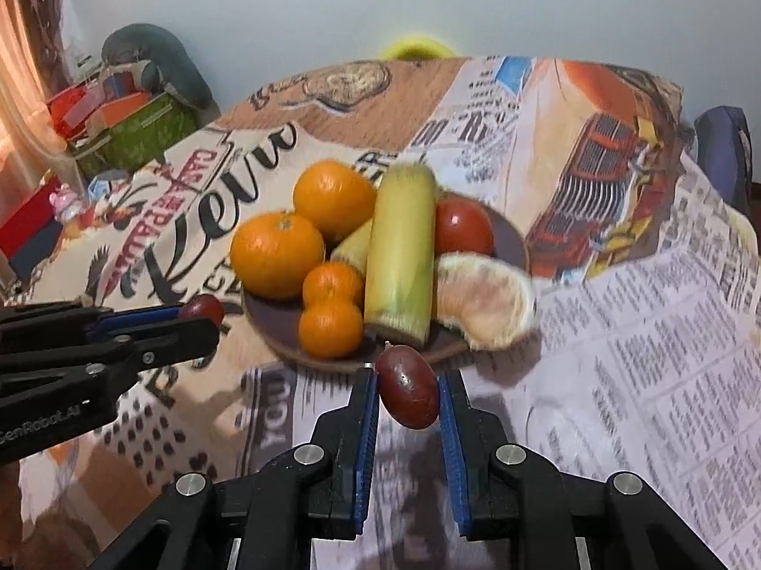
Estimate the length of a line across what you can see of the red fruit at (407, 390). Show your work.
True span ≈ 2.7 cm
Edge pixels: (403, 345), (412, 428)
Apparent span = √((412 - 403)² + (428 - 345)²) = 83 px
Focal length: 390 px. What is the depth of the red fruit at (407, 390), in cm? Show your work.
Distance from the camera = focal length · true span / apparent span = 390 · 2.7 / 83 = 12.7 cm
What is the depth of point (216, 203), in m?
0.353
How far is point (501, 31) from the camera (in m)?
0.996
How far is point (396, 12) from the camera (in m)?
1.021
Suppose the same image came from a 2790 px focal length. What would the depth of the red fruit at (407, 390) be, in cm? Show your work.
Distance from the camera = focal length · true span / apparent span = 2790 · 2.7 / 83 = 90.8 cm
